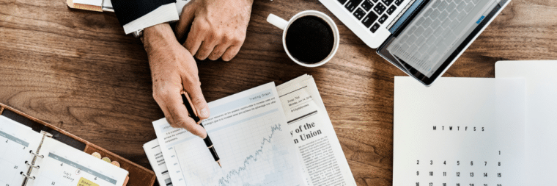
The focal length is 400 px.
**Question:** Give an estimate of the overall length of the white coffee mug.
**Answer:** close to 118 millimeters

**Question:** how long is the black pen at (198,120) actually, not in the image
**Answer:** I'd say 130 millimeters.

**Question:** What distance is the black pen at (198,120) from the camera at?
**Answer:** The depth is 629 millimeters.

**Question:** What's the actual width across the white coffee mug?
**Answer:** I'd say 83 millimeters.

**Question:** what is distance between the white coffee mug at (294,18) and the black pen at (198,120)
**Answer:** Roughly 217 millimeters in a straight line.

